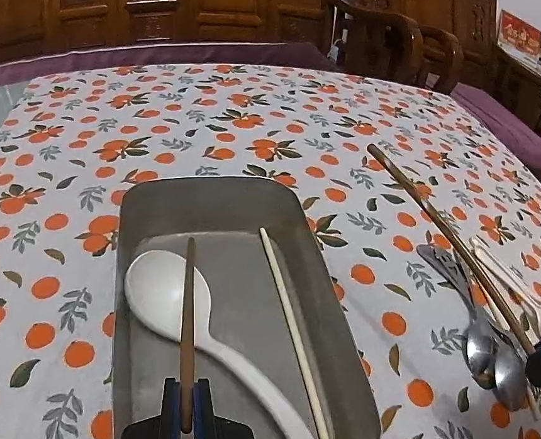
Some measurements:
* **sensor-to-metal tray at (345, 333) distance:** 8.1 in
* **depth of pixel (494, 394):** 9.4 in
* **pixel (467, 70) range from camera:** 56.0 in
